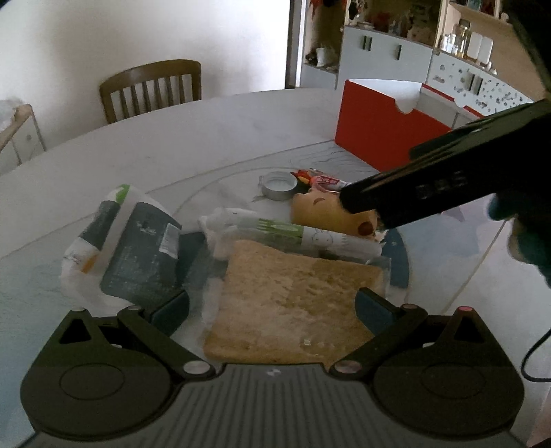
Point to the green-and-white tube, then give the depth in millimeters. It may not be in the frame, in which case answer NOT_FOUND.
column 293, row 234, 198 mm
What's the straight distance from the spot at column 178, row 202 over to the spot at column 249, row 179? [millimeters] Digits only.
91
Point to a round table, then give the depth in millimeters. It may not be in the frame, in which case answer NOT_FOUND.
column 172, row 155, 352 mm
